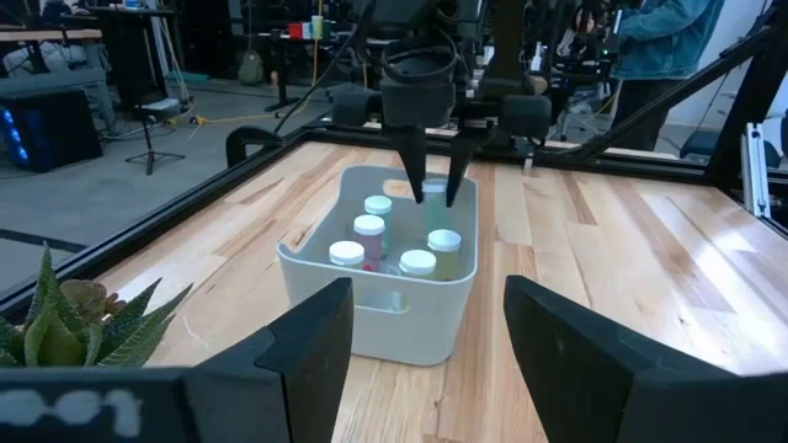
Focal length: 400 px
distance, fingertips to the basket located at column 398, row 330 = 18 cm
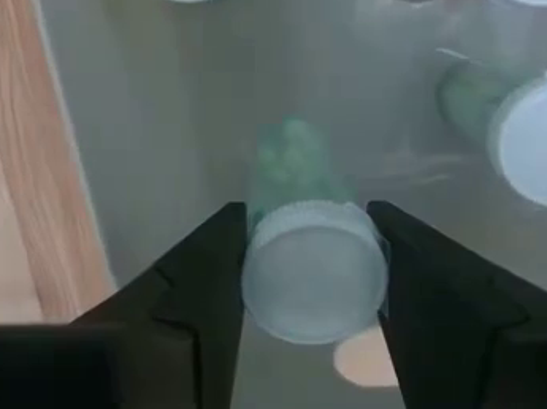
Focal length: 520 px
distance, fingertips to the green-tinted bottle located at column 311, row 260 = 2 cm
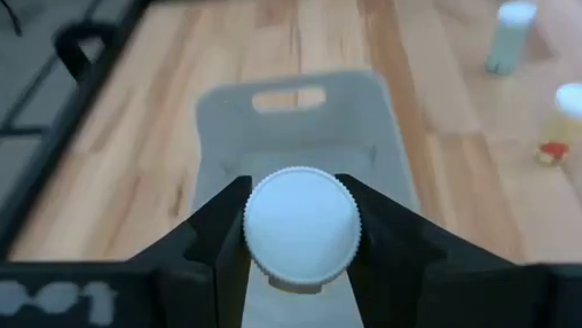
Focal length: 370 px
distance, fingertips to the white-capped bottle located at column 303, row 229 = 3 cm
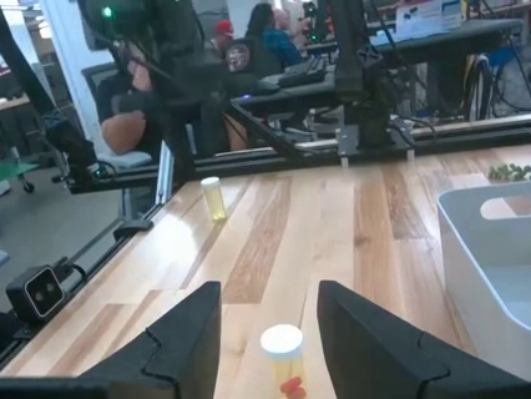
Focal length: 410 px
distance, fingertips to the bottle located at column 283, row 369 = 17 cm
